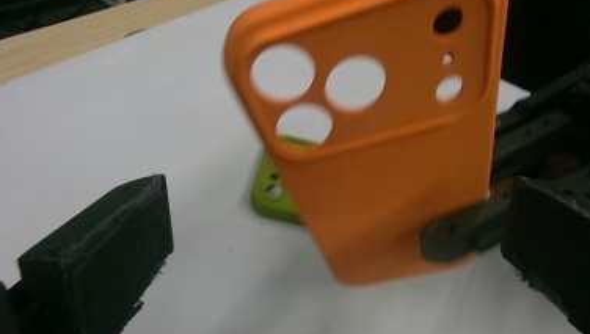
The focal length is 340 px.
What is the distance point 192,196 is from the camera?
24.7 centimetres

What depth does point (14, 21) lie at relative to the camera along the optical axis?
1.467 m

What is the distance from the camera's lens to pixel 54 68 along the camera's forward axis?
31.0 centimetres

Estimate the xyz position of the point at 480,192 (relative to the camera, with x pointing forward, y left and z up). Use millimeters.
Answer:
(132, -74, -10)

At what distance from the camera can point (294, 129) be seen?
1.012ft

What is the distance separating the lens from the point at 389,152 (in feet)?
0.379

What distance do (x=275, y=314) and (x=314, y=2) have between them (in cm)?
17.6

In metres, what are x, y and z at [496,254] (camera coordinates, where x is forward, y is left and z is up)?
(0.256, -0.155, -0.068)

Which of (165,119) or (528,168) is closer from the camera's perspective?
(528,168)

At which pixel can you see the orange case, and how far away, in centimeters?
(382, 118), 10.8 centimeters

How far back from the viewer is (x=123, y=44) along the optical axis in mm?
349

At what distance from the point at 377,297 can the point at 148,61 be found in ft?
0.973

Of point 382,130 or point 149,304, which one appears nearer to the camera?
point 382,130

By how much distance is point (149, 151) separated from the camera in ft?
0.875

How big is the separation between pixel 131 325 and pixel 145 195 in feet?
0.485

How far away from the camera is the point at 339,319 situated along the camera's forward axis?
0.680 ft

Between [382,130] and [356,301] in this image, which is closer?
[382,130]
